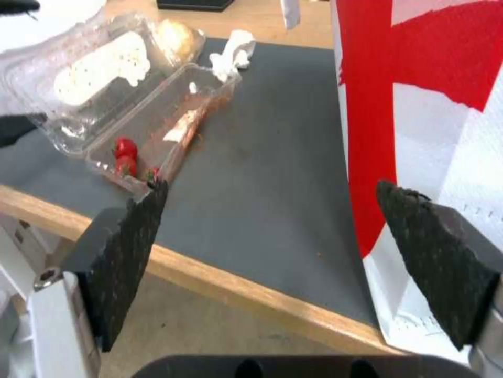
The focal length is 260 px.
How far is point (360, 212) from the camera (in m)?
0.194
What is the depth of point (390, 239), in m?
0.161
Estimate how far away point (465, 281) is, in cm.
7.6
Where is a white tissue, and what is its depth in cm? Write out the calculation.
Position in the image: (234, 56)
Endpoints: (215, 75), (252, 36)
Apparent span = √((252 − 215)² + (75 − 36)²) = 54 px
Physical span ≈ 8.8 cm
Distance from the camera = focal length × physical span ÷ apparent span = 260 × 8.8 ÷ 54 = 42.4 cm
